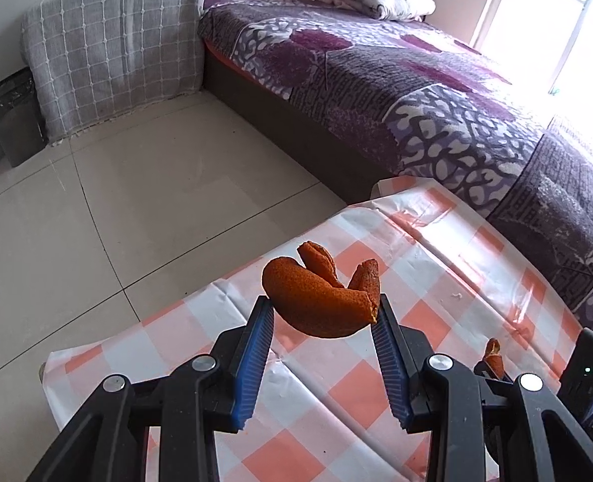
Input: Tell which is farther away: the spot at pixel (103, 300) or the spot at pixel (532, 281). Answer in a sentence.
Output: From the camera's viewpoint, the farther of the spot at pixel (103, 300) and the spot at pixel (532, 281) is the spot at pixel (103, 300).
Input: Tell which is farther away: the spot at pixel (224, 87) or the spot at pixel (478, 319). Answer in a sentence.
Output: From the camera's viewpoint, the farther of the spot at pixel (224, 87) and the spot at pixel (478, 319) is the spot at pixel (224, 87).
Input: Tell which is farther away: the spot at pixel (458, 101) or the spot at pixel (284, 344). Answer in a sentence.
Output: From the camera's viewpoint, the farther of the spot at pixel (458, 101) and the spot at pixel (284, 344) is the spot at pixel (458, 101).
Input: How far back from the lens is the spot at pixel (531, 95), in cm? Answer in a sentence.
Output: Relative to the camera, the spot at pixel (531, 95) sits at a depth of 96.8cm.
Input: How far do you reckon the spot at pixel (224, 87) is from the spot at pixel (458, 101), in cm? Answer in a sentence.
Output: The spot at pixel (458, 101) lies at a distance from the spot at pixel (224, 87) of about 80.9cm.
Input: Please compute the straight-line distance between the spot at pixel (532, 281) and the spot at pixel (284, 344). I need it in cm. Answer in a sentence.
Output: The actual distance between the spot at pixel (532, 281) and the spot at pixel (284, 344) is close to 41.6cm.
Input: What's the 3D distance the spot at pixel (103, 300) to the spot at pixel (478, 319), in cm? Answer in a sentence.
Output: The estimated distance from the spot at pixel (478, 319) to the spot at pixel (103, 300) is 68.2cm.
